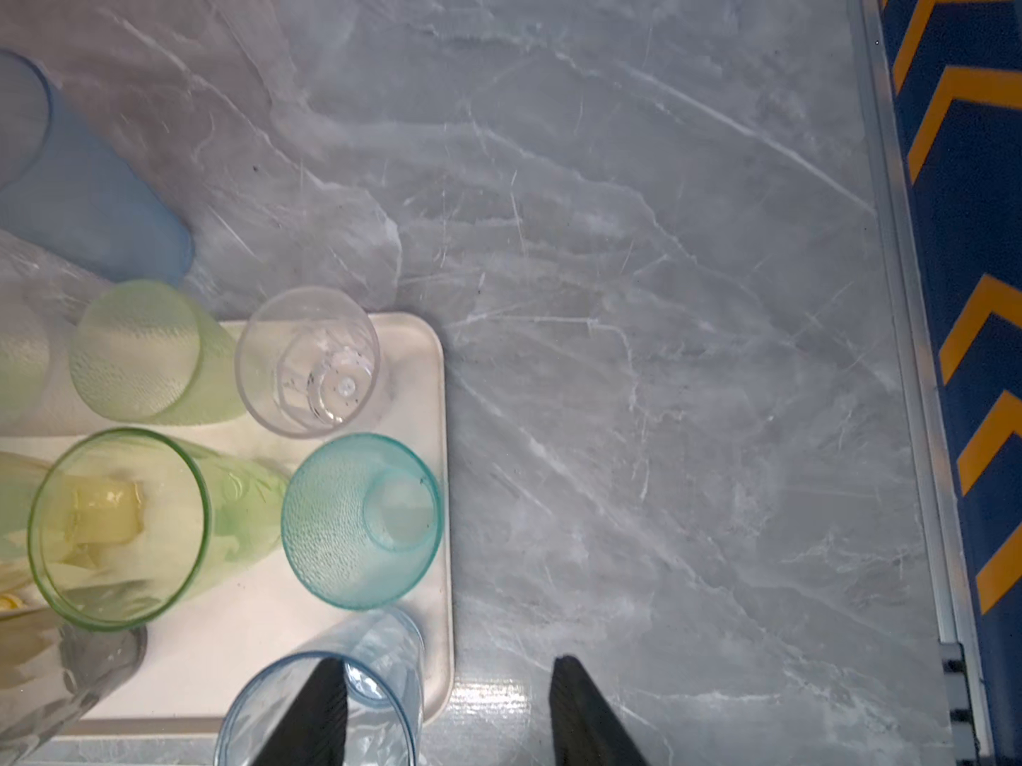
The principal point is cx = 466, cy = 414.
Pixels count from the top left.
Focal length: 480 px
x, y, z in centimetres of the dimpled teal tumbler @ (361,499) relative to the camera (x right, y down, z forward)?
(-4.7, 4.1, 23.7)
